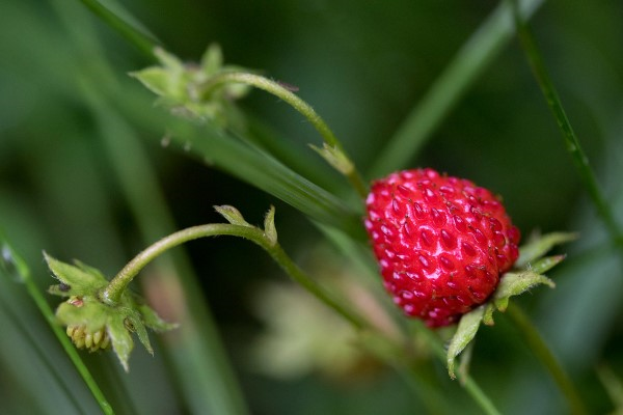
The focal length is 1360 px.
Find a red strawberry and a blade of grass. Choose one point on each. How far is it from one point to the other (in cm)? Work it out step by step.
Red strawberry: at (438, 242), depth ≈ 10.3 cm
Blade of grass: at (252, 168), depth ≈ 11.4 cm
Gap across the image ≈ 1.6 cm
Depth gap = 11.4 − 10.3 = 1.1 cm
Straight-line distance = √(gap across the image² + depth gap²) = √(1.6² + 1.1²) = 1.9 cm
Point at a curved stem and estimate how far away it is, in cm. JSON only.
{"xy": [214, 231], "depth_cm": 9.8}
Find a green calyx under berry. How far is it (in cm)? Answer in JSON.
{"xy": [99, 313], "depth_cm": 9.8}
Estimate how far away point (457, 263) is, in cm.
10.3
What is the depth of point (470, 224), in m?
0.10
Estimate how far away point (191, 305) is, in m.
0.15
